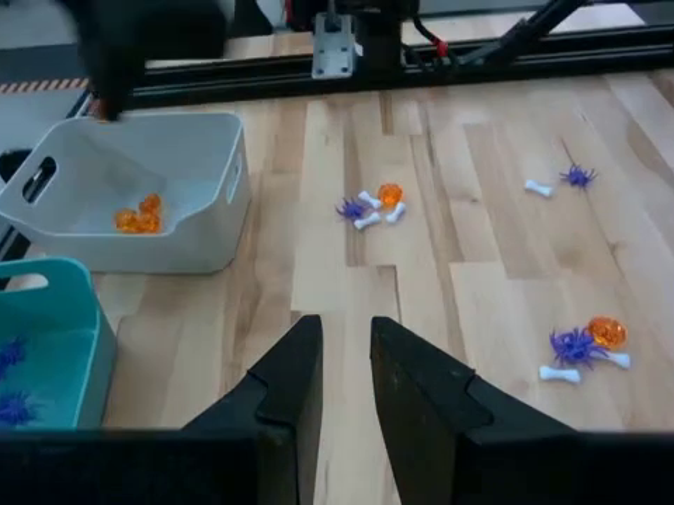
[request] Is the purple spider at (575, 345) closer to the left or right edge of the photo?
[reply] right
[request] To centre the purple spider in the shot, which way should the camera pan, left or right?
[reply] right
